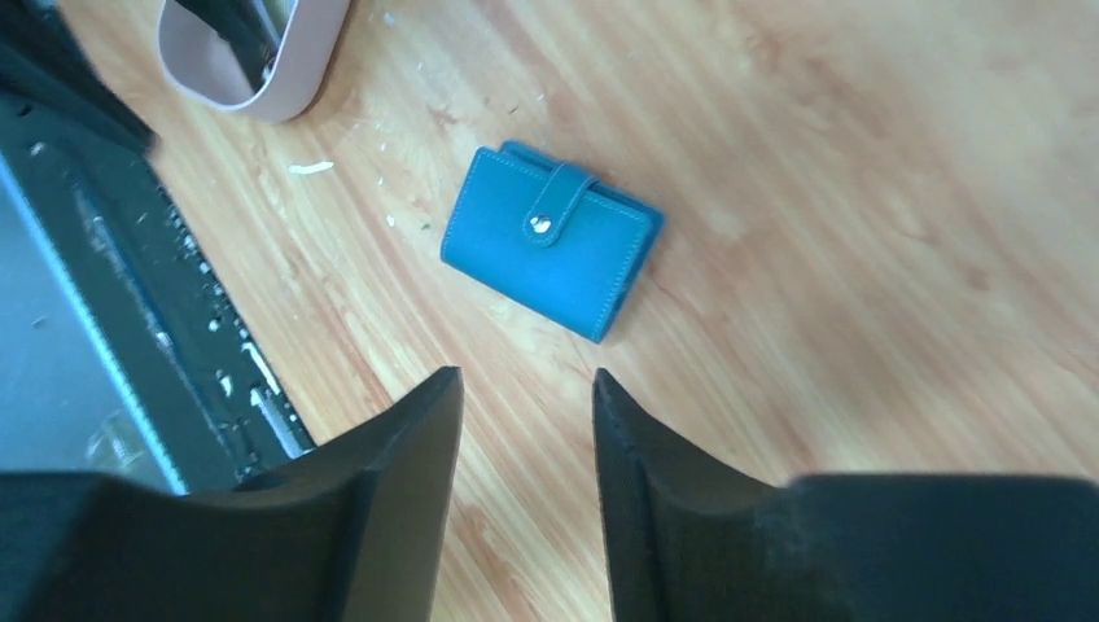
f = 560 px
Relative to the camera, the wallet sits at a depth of 0.292 m.
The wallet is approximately 0.107 m in width.
